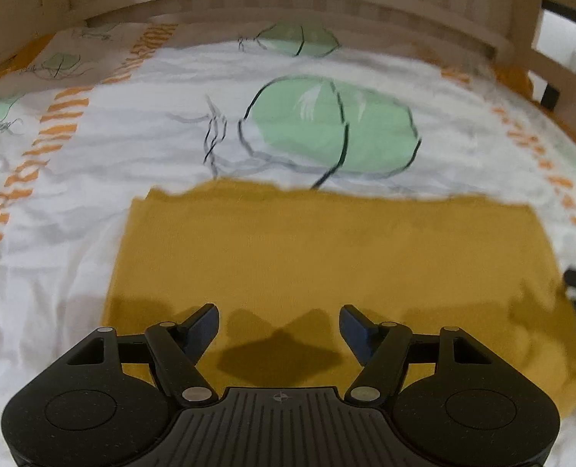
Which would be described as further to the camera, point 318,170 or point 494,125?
point 494,125

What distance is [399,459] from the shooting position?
4.0 cm

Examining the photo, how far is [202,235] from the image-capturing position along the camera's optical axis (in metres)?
0.212

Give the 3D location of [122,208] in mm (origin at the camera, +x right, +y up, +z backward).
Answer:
(-152, 24, -230)

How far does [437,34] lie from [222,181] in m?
1.168

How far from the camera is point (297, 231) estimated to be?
220mm

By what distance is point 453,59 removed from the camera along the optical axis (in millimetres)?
747

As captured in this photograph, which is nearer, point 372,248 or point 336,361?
point 336,361

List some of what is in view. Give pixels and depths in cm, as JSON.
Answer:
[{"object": "mustard-yellow garment", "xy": [322, 250], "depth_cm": 21.0}, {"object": "white sheet", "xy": [91, 174], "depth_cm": 25.5}]

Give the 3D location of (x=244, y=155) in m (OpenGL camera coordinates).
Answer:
(-0.048, 0.088, -0.309)

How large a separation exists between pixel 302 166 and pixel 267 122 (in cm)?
10.8

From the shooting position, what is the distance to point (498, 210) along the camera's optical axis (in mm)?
248

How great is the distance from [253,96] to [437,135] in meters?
0.270

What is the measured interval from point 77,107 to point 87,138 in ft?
0.352

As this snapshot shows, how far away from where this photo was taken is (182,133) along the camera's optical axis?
1.086ft

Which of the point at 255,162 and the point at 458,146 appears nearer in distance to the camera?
the point at 255,162

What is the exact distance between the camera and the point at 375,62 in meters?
0.573

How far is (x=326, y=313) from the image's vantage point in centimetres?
17.7
